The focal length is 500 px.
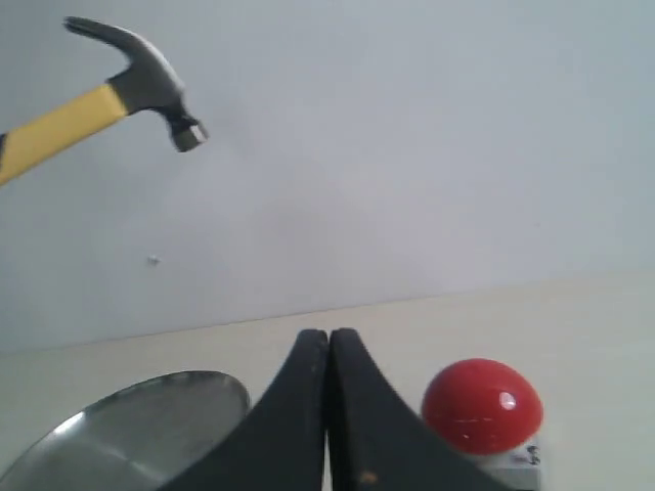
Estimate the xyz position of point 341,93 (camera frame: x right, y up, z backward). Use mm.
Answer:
(17, 145, -554)

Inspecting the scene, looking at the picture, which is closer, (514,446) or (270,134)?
(514,446)

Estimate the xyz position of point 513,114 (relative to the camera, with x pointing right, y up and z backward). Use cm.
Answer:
(19.9, 11.8, -53.8)

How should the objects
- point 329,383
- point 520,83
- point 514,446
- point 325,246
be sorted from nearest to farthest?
point 329,383
point 514,446
point 520,83
point 325,246

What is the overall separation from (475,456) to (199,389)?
32.8 centimetres

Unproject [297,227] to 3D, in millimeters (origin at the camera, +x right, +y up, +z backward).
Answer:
(-36, -3, -634)

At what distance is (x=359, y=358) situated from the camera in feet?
0.33

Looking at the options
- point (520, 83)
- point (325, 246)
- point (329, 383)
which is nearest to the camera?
point (329, 383)

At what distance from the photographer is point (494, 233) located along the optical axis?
603 mm

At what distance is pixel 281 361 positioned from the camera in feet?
1.95

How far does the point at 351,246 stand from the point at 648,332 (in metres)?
0.32

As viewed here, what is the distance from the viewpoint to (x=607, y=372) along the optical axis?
1.484 ft

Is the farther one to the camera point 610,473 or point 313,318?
point 313,318

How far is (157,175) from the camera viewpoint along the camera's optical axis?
2.075ft

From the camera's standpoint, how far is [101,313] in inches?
29.05

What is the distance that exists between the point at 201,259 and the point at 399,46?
368 mm

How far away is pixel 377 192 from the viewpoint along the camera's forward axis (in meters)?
0.60

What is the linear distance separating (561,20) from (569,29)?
0.038ft

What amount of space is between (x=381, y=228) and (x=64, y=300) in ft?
1.55

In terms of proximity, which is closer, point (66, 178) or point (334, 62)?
point (334, 62)

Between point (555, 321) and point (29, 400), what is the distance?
64.5 cm

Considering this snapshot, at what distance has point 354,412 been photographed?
81 mm

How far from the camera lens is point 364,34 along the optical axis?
0.52 metres
